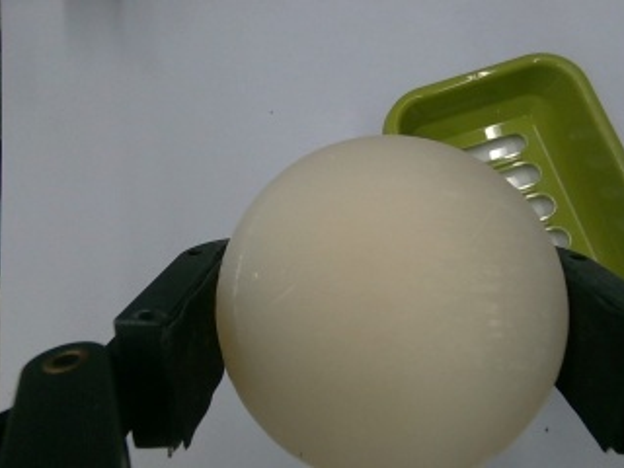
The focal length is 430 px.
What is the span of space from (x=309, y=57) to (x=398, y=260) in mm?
215

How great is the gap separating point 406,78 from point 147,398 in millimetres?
221

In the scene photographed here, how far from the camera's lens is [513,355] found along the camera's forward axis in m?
0.071

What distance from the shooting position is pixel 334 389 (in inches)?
2.88

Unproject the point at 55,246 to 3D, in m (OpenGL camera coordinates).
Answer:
(-0.148, -0.007, -0.254)

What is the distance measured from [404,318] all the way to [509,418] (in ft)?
0.085

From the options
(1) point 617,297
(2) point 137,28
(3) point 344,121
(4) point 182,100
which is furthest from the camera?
(2) point 137,28

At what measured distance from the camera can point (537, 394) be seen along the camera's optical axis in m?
0.073

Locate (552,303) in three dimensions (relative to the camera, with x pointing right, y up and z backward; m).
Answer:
(0.044, -0.013, -0.074)

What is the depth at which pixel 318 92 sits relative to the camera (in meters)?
0.248

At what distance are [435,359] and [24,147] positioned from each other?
0.985 feet

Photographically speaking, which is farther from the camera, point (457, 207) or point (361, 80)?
point (361, 80)

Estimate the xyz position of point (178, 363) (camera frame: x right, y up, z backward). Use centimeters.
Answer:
(-2.1, -2.1, -7.0)

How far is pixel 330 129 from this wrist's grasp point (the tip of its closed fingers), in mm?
144

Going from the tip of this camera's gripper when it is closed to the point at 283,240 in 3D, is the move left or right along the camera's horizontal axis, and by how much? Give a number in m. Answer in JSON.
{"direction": "left", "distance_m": 0.020}

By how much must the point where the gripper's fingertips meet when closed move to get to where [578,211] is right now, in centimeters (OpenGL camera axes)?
(11.0, 1.7, -7.9)

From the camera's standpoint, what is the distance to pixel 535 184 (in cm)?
20.0

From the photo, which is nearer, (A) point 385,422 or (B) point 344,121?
(A) point 385,422

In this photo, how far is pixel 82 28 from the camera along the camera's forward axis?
0.296 meters

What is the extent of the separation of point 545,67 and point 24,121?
308 millimetres

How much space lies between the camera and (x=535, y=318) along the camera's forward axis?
72 mm

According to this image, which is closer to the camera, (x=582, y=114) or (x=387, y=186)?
(x=387, y=186)

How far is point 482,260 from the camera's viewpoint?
0.071 m

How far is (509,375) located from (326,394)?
0.104ft

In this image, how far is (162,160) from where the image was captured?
0.838ft

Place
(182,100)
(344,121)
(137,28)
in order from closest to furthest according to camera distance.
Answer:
(344,121) < (182,100) < (137,28)

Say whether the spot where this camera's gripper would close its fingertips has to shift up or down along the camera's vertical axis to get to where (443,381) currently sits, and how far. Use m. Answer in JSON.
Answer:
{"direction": "down", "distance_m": 0.018}
